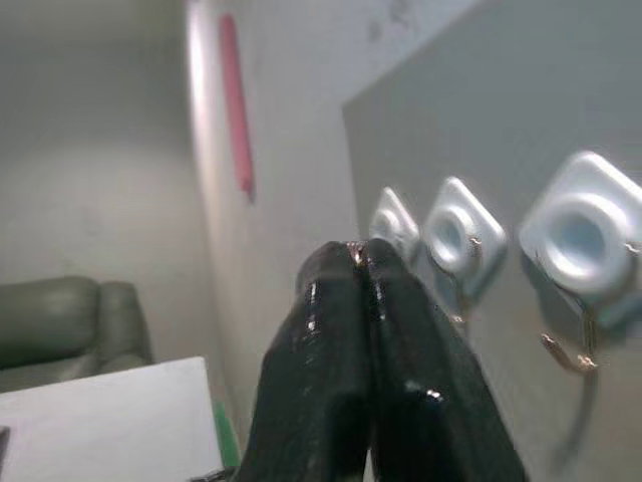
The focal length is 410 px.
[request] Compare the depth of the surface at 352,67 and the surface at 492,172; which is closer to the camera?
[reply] The surface at 492,172.
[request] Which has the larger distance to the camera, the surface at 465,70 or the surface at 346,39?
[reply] The surface at 346,39.
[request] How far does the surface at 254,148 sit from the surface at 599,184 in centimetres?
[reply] Approx. 52.1 centimetres.
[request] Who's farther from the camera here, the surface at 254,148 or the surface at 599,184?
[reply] The surface at 254,148.
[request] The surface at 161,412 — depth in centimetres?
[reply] Approx. 79.9 centimetres.
